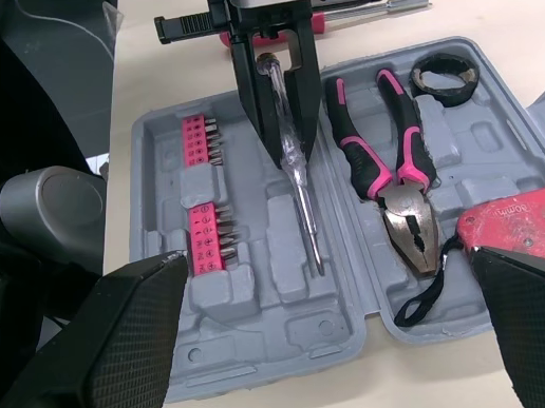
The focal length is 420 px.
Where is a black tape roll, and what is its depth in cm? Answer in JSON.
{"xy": [442, 62], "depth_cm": 28.6}
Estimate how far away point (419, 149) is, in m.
0.247
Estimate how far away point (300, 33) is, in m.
0.205
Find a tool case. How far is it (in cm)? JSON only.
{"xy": [263, 321], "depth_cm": 21.6}
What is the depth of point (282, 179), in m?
0.258
